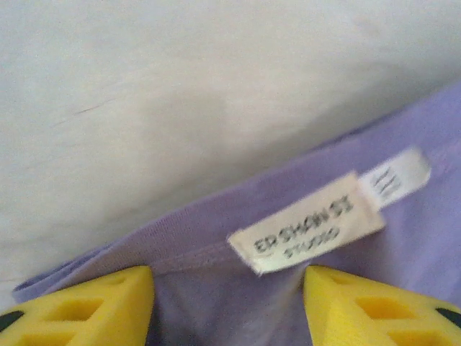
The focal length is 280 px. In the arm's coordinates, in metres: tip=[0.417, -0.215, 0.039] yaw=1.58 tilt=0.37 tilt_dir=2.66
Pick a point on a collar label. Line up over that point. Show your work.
Collar label: at (307, 231)
Where the gripper would land: (226, 276)
Offset right in the image ≈ 0.026 m
Offset up in the image ≈ 0.016 m
Image right, in the arm's axes = (cos(yaw), sin(yaw)) = (cos(1.58), sin(1.58)) = (-0.009, 1.000)
Image up, in the arm's axes = (-sin(yaw), cos(yaw)) = (-1.000, -0.009)
Move = offset right * image right + offset up * image up = 0.026 * (-0.009, 1.000) + 0.016 * (-1.000, -0.009) = (-0.016, 0.026) m
New position = tip + move = (0.417, -0.215) + (-0.016, 0.026) = (0.401, -0.189) m
Length of the move = sqrt((-0.016)^2 + 0.026^2) = 0.031 m
Lined up already (within 0.02 m)? 0.031 >= 0.02, so no
